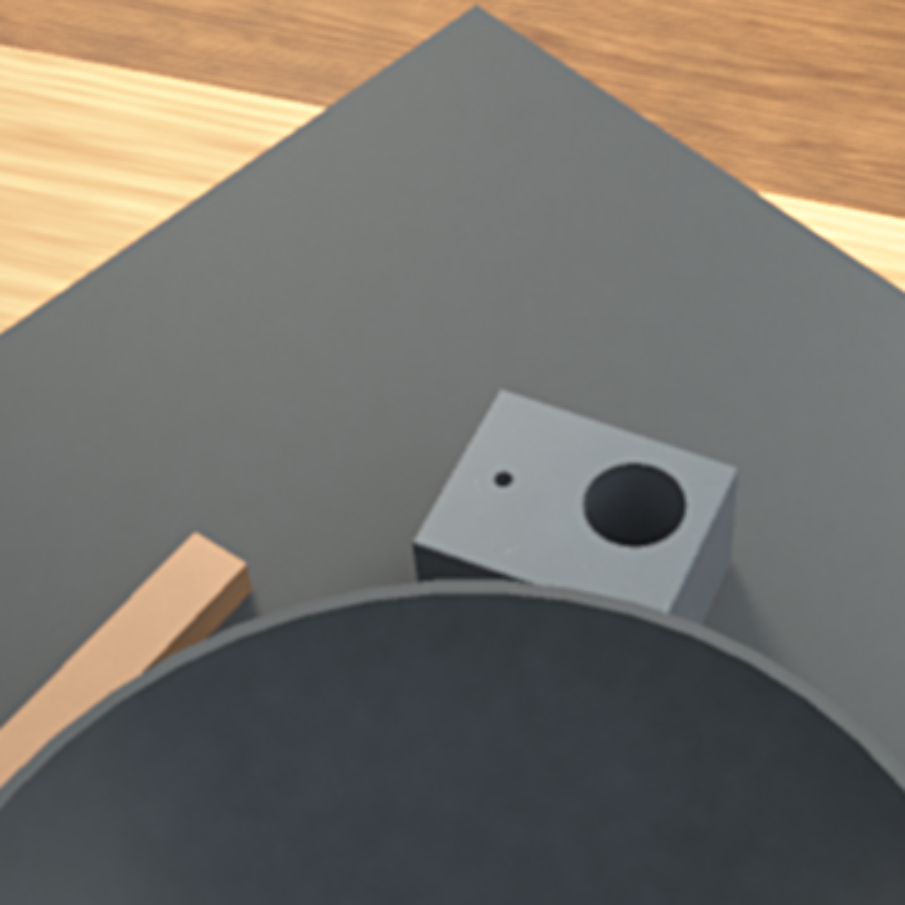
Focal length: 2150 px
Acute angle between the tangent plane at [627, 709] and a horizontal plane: 51 deg
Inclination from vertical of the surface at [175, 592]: 90 deg
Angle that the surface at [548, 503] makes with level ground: 0 deg
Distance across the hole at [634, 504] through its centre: 2.6 cm
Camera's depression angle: 53 deg
